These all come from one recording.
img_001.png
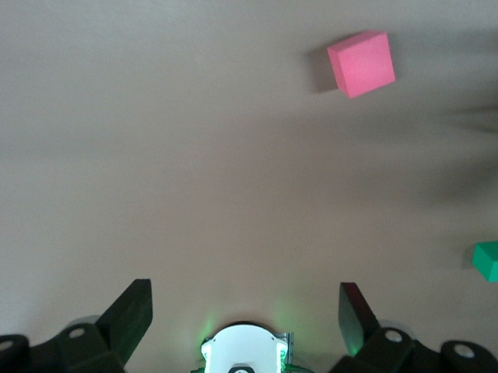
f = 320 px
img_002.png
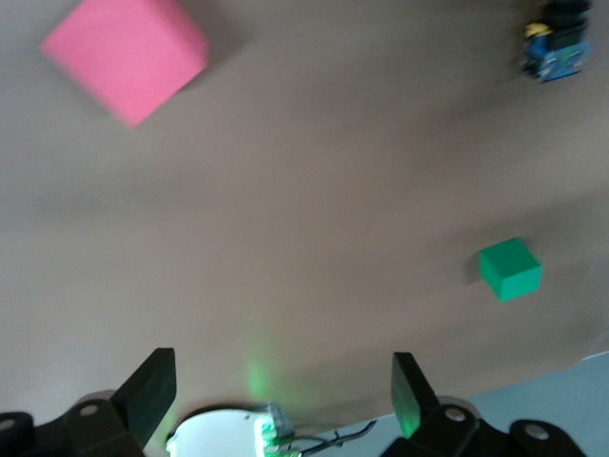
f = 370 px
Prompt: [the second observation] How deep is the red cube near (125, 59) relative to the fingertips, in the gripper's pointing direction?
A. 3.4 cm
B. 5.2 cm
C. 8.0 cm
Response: B

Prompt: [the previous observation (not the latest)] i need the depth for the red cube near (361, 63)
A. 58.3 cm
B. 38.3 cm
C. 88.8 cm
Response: B

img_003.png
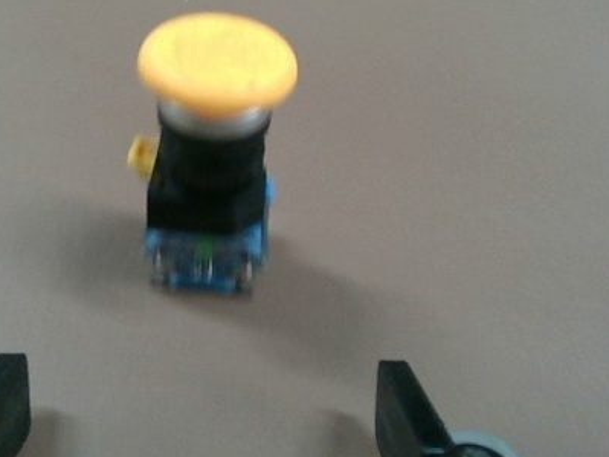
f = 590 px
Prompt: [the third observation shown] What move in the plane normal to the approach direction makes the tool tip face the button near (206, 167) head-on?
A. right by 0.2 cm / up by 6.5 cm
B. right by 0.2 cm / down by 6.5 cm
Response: A

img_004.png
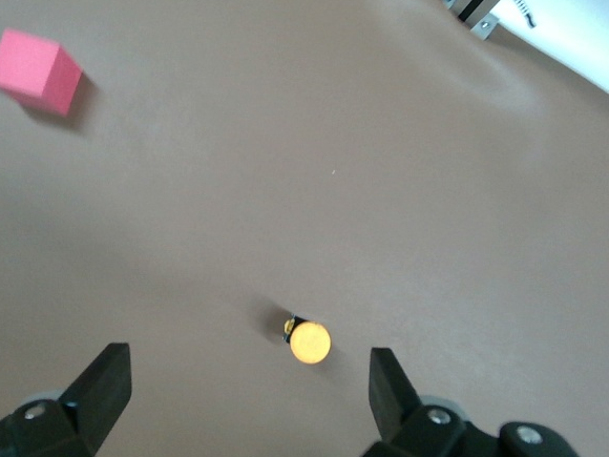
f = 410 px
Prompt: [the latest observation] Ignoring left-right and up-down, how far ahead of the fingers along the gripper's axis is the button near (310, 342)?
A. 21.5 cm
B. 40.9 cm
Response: A

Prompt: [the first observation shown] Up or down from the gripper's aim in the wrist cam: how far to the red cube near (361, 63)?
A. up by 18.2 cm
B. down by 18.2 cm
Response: A

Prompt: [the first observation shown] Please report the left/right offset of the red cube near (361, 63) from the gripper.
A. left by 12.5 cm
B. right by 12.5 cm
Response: B

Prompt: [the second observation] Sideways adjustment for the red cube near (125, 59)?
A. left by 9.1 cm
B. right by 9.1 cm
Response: A

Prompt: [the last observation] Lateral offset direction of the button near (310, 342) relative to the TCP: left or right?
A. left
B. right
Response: B

